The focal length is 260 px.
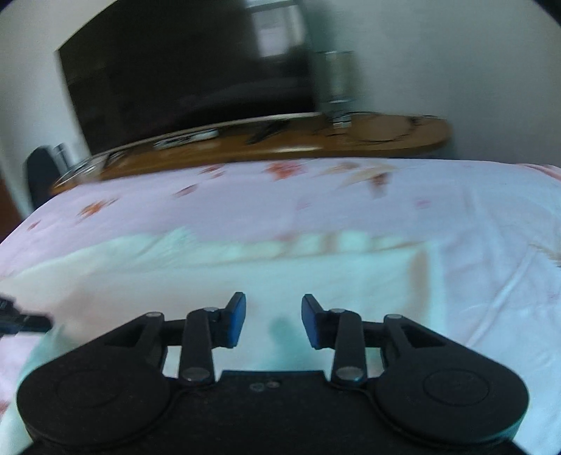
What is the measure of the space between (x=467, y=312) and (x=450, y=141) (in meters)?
1.031

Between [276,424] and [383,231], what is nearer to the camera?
[276,424]

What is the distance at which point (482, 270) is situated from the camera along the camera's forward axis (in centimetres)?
19.1

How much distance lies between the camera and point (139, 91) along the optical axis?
2.740 feet

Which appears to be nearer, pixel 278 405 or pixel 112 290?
pixel 278 405

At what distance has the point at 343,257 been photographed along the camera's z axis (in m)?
0.231

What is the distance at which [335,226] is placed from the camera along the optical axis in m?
0.285

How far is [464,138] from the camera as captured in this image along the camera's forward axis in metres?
0.835

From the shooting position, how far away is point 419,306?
0.176m

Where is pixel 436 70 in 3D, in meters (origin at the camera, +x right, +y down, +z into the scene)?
(0.645, -0.659, 0.721)

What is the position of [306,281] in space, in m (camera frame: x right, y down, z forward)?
(0.029, 0.038, 0.219)

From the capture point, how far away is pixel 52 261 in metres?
0.325

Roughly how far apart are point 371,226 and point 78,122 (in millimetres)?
1428

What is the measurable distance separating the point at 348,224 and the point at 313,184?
103mm

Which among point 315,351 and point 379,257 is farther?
point 379,257

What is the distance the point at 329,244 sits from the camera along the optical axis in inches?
9.80

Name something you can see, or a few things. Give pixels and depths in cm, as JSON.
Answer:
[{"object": "dark television", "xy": [175, 77], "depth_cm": 78.1}, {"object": "brown wooden table", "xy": [386, 140], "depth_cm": 69.3}, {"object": "striped hem", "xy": [316, 245], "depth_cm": 25.4}]

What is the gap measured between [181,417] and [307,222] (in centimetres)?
27.1
